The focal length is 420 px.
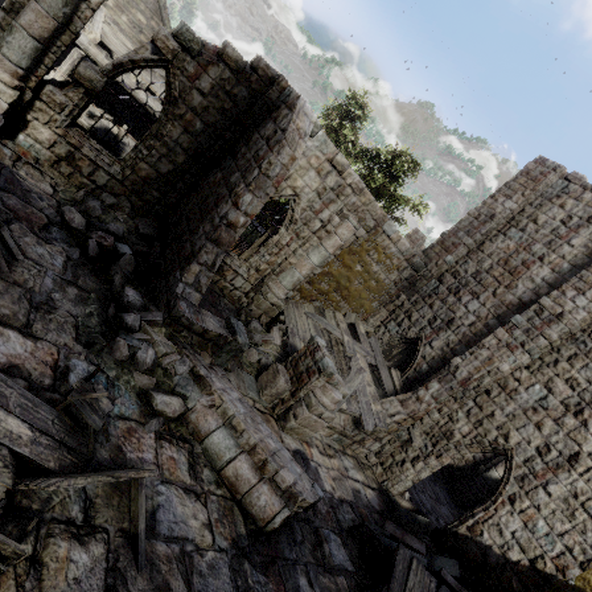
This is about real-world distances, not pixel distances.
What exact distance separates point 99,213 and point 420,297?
12620mm

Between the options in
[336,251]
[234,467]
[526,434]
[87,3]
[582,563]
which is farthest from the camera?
[336,251]

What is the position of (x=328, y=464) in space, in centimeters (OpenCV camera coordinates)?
(89, 484, 1234)

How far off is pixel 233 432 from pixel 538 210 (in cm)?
1434

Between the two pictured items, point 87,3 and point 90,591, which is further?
point 87,3

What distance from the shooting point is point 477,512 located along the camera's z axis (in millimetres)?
12764

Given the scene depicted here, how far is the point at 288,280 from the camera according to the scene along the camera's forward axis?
49.3 ft

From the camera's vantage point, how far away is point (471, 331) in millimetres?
15683

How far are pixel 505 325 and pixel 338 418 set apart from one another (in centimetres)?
635

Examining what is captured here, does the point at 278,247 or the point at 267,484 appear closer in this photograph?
the point at 267,484

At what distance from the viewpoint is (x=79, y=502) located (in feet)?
17.6

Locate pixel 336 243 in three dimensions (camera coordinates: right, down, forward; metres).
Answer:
(1.34, -1.81, 14.70)

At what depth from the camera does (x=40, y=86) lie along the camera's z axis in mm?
10017

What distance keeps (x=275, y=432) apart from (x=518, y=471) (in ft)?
23.7

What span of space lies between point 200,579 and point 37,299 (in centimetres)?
527

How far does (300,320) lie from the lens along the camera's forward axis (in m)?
15.7

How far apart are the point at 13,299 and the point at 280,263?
936 cm

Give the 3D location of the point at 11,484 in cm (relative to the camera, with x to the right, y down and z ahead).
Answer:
(-317, 209, 450)

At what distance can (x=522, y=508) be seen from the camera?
12223 mm

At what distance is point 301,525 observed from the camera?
9196 mm

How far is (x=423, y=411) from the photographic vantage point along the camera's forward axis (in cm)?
1453

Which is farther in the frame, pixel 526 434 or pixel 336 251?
pixel 336 251

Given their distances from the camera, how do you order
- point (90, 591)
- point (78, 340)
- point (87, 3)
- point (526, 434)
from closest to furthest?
point (90, 591)
point (78, 340)
point (87, 3)
point (526, 434)
